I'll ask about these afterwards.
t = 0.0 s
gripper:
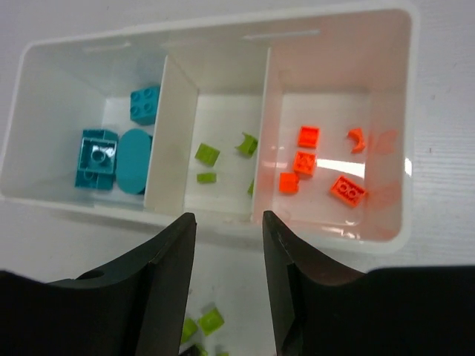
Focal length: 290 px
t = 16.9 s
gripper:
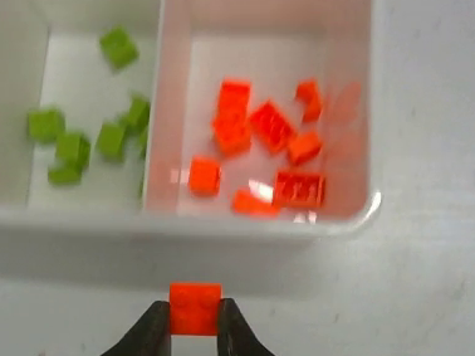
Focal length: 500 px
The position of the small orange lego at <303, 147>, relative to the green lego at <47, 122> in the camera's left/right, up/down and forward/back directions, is 13.5 centimeters to the right, 1.8 centimeters down and 2.1 centimeters back.
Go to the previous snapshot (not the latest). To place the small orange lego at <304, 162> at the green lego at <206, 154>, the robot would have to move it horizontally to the left in the image.
